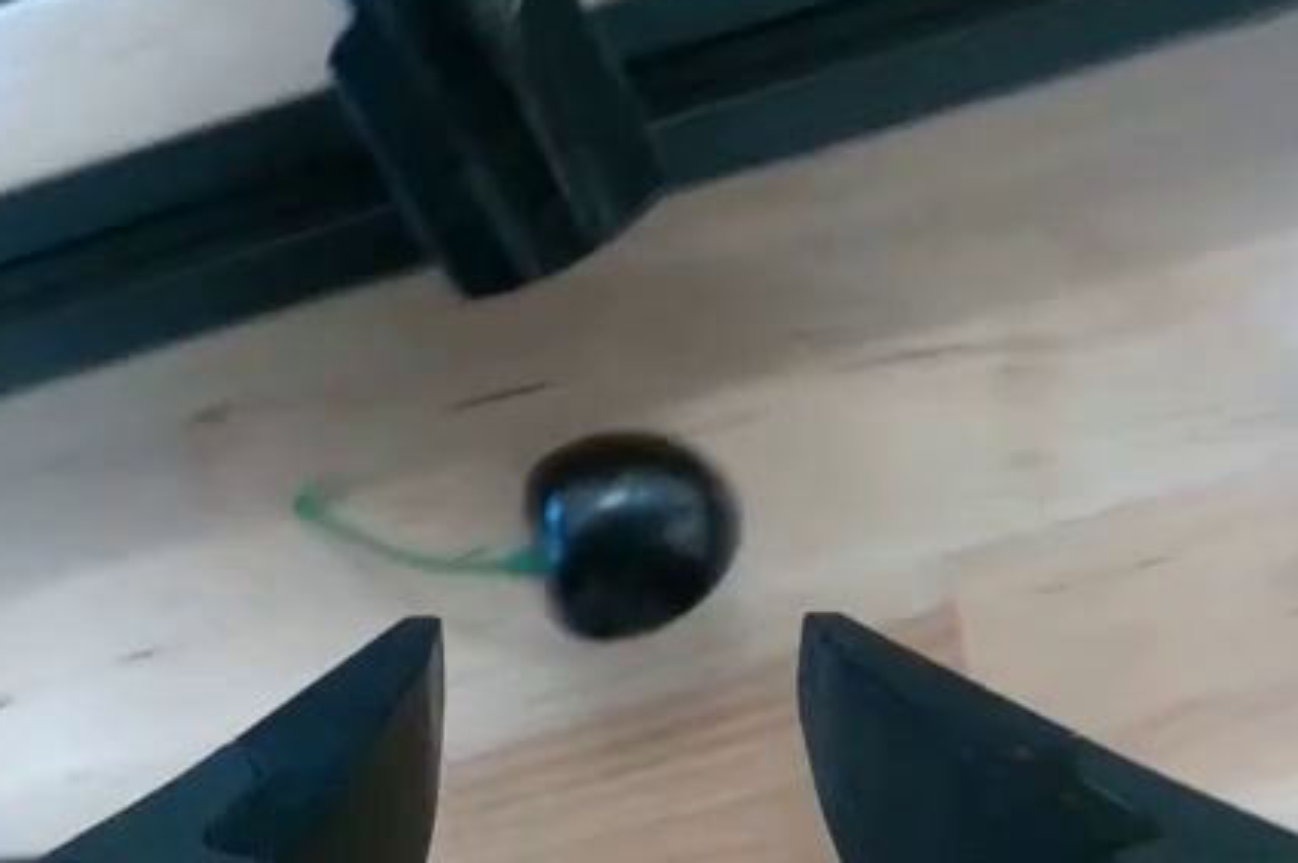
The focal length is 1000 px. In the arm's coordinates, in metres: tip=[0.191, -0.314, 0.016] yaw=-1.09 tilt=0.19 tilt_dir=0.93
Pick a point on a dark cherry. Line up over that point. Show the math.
Dark cherry: at (629, 534)
Spot straight below the gripper: (636, 634)
Offset right in the image ≈ -0.001 m
Offset up in the image ≈ 0.013 m
Image right, in the arm's axes = (cos(yaw), sin(yaw)) = (cos(-1.09), sin(-1.09)) = (0.462, -0.887)
Image up, in the arm's axes = (-sin(yaw), cos(yaw)) = (0.887, 0.462)
Move = offset right * image right + offset up * image up = -0.001 * (0.462, -0.887) + 0.013 * (0.887, 0.462) = (0.011, 0.007) m
New position = tip + move = (0.191, -0.314) + (0.011, 0.007) = (0.202, -0.307) m
Length of the move = sqrt(0.011^2 + 0.007^2) = 0.013 m
Lined up to begin with (within 0.02 m)? 0.013 < 0.02, so yes
